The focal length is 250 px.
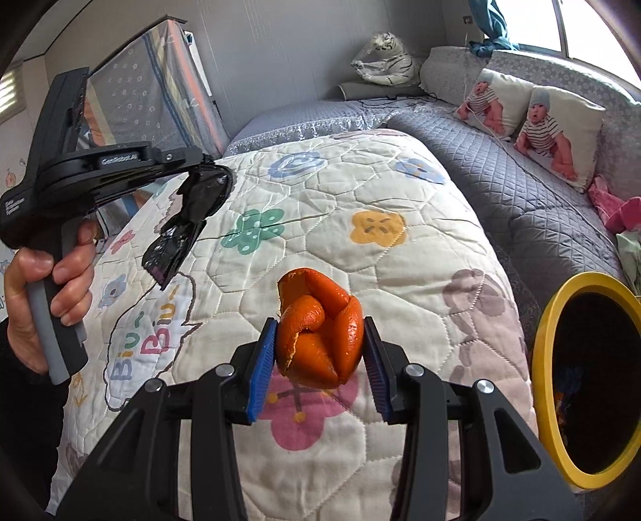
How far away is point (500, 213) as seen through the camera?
1.544 ft

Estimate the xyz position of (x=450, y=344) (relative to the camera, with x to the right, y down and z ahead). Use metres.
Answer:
(0.092, 0.059, 0.150)

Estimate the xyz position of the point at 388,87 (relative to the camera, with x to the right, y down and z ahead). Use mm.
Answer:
(548, -1388, 1560)

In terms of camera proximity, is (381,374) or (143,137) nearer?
(381,374)

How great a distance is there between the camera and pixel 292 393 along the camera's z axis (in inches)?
6.11

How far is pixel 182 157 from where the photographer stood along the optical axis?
0.168 metres

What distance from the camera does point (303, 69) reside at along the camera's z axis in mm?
1689

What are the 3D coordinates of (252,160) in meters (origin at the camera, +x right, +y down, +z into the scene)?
(-0.157, -0.231, 0.523)

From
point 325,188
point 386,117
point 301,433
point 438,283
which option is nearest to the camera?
point 301,433

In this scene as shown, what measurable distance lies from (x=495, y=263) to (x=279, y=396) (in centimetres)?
25.0

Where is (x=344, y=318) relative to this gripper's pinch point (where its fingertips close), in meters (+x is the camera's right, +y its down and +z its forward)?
(0.010, -0.010, -0.019)

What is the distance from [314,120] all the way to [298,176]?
3.501 feet

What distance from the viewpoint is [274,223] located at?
0.320 meters

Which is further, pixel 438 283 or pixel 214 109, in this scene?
pixel 214 109

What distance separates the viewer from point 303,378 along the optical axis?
0.321 ft

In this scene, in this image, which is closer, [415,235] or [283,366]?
[283,366]

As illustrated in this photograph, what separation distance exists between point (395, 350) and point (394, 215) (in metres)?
0.199

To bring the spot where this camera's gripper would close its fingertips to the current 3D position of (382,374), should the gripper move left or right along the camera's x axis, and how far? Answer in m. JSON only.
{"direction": "right", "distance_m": 0.021}

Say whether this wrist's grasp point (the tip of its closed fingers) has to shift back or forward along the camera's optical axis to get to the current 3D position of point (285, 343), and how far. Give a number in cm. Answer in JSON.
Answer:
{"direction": "back", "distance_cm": 2.6}

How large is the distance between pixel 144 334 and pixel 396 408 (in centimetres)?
28.4

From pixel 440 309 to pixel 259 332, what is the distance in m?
0.150

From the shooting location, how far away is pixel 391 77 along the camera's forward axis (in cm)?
152.5

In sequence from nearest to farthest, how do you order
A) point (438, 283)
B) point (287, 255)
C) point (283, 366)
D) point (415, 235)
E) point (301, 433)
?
1. point (283, 366)
2. point (301, 433)
3. point (438, 283)
4. point (415, 235)
5. point (287, 255)

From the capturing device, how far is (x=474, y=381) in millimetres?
127

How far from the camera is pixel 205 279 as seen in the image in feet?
0.895

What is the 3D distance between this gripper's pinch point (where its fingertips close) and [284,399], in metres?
0.071

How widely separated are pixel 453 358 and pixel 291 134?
135.1 cm
